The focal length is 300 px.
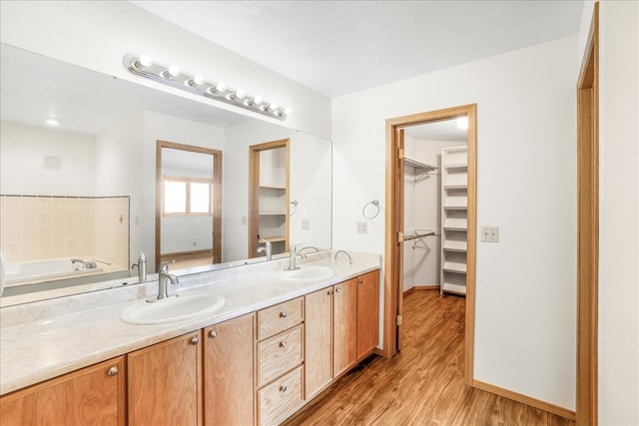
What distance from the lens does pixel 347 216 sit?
2760 mm

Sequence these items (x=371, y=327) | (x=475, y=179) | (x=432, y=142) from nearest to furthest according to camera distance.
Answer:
(x=475, y=179)
(x=371, y=327)
(x=432, y=142)

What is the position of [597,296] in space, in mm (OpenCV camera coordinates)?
(982, 296, 1064)

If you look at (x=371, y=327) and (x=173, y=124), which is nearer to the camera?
(x=173, y=124)

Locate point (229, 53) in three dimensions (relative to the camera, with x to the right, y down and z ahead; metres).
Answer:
(-0.59, -1.05, 1.98)

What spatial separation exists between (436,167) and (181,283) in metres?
4.04

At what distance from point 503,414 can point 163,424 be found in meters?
1.95

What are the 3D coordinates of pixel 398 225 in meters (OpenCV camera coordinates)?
(0.70, 0.11, 2.65)

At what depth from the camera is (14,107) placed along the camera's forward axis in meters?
1.26

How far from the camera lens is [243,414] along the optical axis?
1.48 m

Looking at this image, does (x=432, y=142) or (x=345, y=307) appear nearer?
(x=345, y=307)

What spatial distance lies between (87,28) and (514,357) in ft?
10.0

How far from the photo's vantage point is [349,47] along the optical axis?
1.95 m

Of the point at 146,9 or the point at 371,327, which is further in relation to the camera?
the point at 371,327

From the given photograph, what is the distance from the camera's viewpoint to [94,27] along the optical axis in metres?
1.40

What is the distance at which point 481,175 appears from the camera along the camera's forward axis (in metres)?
2.12

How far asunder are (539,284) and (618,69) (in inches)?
60.1

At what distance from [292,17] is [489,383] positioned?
8.78 ft

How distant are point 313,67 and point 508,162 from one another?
1522 mm

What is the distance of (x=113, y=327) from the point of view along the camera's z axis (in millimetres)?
1200

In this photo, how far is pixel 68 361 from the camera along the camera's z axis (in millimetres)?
947

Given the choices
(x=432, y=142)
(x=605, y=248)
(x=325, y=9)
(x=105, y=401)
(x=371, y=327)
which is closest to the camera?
(x=605, y=248)

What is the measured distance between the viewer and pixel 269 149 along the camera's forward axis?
2.37 metres
